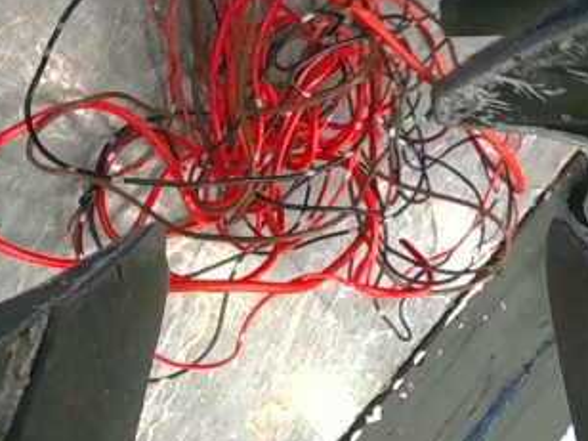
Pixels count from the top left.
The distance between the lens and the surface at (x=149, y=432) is 27.1 centimetres.
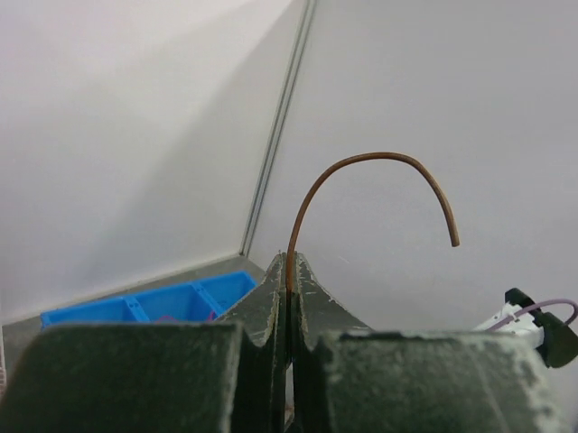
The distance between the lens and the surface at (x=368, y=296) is 101.4 centimetres.
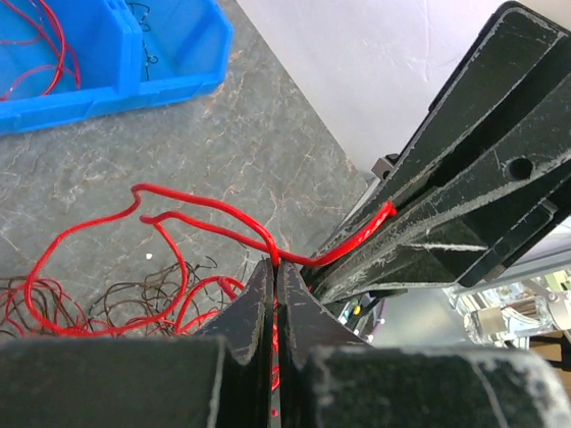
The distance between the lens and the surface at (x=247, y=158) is 58.8 centimetres.
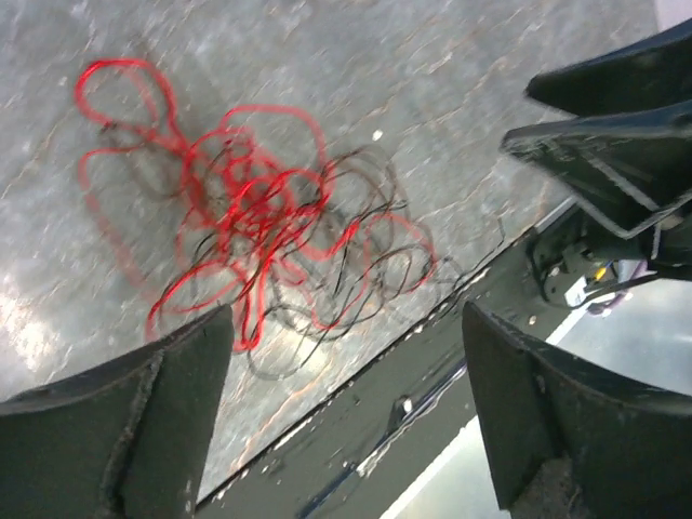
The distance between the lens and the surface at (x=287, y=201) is 28.7 centimetres.
